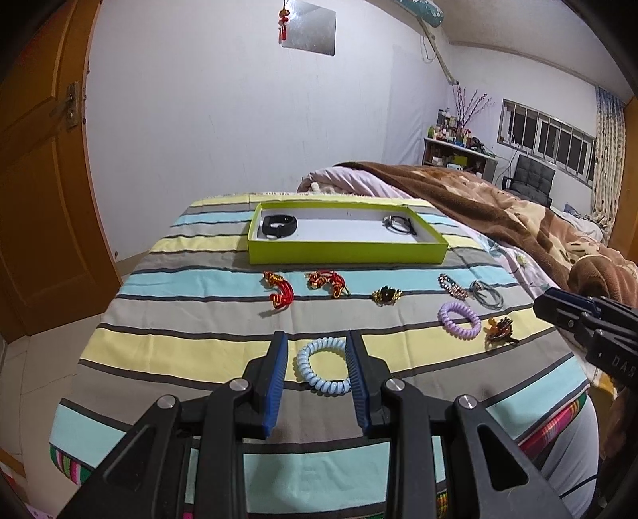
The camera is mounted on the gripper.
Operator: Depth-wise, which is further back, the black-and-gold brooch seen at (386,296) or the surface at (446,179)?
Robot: The surface at (446,179)
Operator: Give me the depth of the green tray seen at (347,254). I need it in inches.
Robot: 12.0 in
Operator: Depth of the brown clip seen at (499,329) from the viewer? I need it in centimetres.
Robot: 20.4 cm
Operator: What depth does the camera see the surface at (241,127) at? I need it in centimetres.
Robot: 112.0 cm
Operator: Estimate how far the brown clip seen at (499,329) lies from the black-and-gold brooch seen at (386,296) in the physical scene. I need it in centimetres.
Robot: 13.9 cm
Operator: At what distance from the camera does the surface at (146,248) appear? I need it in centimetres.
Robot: 113.3 cm
